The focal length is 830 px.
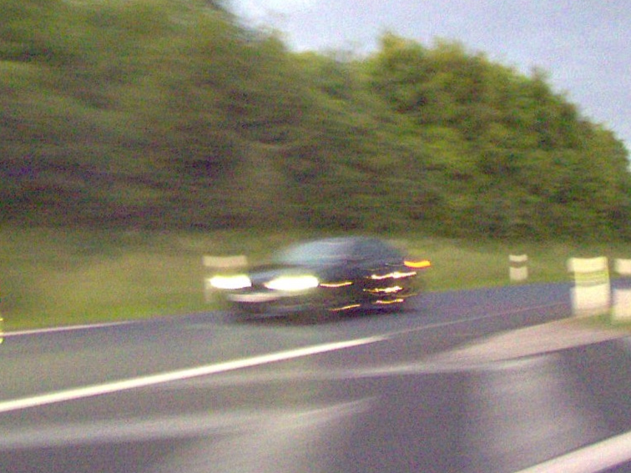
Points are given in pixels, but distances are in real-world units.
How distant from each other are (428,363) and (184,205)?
58.9ft

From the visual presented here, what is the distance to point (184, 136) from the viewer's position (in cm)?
2403

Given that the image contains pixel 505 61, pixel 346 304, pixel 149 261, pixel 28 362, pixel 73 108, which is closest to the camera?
pixel 28 362

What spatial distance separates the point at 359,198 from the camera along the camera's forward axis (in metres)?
32.7

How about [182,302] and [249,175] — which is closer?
[182,302]

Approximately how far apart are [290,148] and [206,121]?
511cm

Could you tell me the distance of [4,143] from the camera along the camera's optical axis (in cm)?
1859

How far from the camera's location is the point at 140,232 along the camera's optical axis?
22638mm

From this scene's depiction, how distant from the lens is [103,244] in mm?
20968

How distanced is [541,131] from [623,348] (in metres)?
45.5

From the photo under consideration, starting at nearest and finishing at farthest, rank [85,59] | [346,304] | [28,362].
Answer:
[28,362], [346,304], [85,59]

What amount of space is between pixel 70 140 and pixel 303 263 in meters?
9.48

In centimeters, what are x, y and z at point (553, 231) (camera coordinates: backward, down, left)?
(-5353, -33, -1399)

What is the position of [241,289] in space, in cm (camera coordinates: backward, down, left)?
(-1414, 87, 127)

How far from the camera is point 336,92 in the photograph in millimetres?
38157

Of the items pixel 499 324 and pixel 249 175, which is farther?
pixel 249 175

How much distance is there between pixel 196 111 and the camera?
24864mm

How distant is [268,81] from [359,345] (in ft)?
59.9

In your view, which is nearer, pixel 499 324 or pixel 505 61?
pixel 499 324

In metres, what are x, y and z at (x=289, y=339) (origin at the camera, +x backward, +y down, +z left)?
(-11.32, 1.33, 0.38)

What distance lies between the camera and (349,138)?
34.0 meters

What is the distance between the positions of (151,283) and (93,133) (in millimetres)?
6068

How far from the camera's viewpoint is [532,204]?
47437 millimetres
